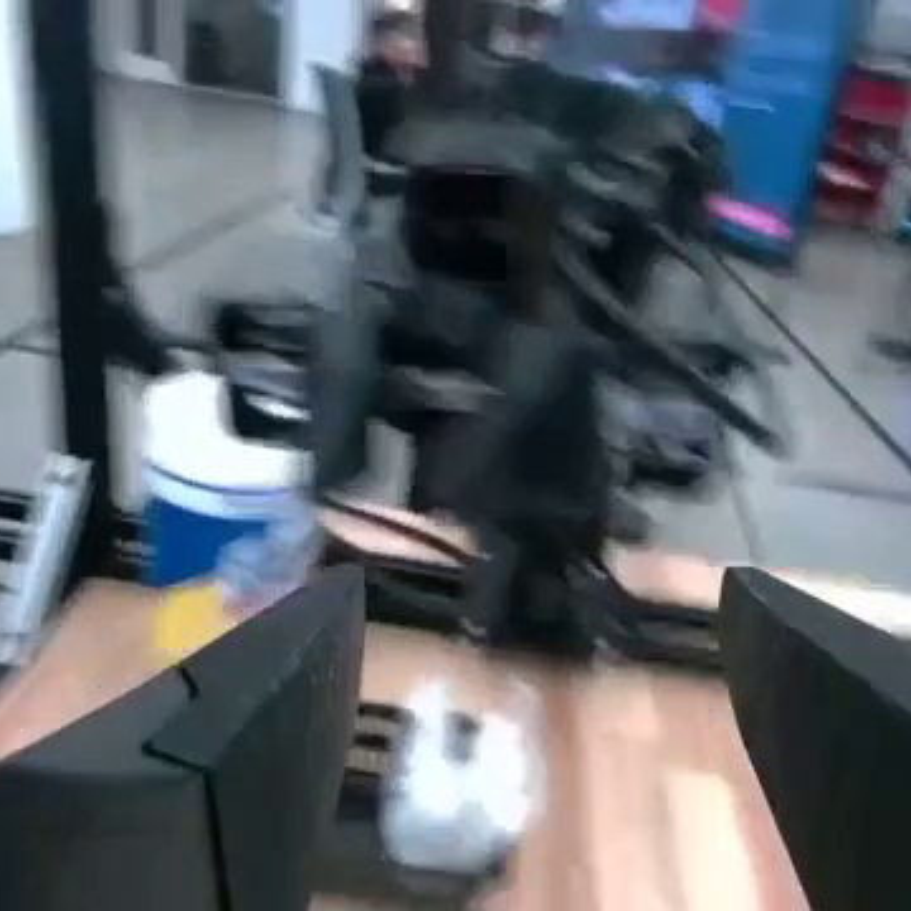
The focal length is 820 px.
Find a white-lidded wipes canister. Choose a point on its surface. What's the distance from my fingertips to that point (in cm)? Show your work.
Where the fingertips would meet: at (545, 597), depth ~ 10.9 cm
White-lidded wipes canister: at (231, 522), depth ~ 47.0 cm
Ahead = object depth - fingertip depth = 47.0 - 10.9 = 36.1 cm
Right of the fingertips ~ -14.5 cm
Down from the fingertips ~ 1.9 cm
Distance = sqrt(ahead**2 + right**2 + down**2) = sqrt(36.1**2 + (-14.5)**2 + 1.9**2) = 38.9 cm
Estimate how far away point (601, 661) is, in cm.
65.3
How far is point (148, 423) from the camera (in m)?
0.47
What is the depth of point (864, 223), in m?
5.66
